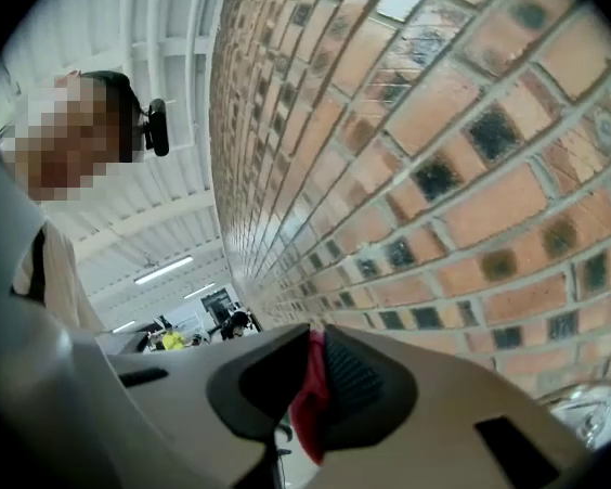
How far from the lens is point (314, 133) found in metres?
0.256

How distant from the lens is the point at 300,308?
2.262 feet

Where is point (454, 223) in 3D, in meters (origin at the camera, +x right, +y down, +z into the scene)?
(0.169, -0.023, 0.143)

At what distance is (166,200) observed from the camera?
1.886 metres

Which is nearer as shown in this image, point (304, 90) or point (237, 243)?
point (304, 90)

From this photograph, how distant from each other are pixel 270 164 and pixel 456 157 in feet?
1.368

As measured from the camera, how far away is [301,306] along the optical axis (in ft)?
2.173

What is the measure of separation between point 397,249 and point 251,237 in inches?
30.76

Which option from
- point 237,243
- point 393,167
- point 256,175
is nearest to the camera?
point 393,167

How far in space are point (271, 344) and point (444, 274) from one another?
0.222 meters

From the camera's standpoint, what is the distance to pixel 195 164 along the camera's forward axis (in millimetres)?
1746

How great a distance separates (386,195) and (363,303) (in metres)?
0.236

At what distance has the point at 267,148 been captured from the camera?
1.321ft

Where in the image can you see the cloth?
[313,398]

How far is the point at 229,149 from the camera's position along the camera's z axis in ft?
2.217

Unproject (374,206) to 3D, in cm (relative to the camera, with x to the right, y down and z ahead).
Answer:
(10.1, -5.6, 22.5)

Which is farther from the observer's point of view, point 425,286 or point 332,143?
point 332,143

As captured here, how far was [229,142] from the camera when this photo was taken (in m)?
0.647
